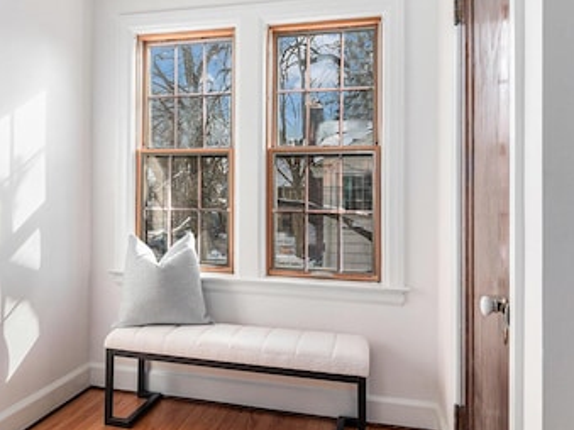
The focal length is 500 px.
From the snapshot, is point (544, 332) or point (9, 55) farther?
point (9, 55)

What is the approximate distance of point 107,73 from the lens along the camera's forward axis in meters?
3.10

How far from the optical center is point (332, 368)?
2.49 metres

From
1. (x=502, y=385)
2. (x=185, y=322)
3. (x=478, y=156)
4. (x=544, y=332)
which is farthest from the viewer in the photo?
(x=185, y=322)

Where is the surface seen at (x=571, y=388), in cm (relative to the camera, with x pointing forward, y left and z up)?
(99, -50, -31)

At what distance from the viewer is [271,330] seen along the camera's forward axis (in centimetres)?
278

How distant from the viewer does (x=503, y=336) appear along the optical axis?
1.49 metres

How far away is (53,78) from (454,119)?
2.13 m

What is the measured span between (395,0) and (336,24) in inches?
13.5

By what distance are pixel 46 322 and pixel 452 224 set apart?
2.20m

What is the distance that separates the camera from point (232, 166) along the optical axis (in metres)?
3.08

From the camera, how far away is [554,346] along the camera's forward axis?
996mm

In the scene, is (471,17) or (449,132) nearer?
(471,17)

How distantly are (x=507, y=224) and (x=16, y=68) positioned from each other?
92.0 inches

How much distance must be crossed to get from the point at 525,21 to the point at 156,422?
253 cm

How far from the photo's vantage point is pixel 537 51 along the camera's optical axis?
101cm

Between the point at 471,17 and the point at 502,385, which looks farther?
the point at 471,17

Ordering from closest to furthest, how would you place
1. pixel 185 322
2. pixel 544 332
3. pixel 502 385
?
1. pixel 544 332
2. pixel 502 385
3. pixel 185 322

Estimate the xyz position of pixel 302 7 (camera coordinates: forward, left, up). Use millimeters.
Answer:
(2913, -70, 1193)

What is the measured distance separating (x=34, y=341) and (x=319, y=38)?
2.39 m

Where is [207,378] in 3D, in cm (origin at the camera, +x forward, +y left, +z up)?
(301, 50, -99)

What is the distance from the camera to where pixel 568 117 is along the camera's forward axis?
987 mm

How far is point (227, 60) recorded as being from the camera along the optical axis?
3087 mm
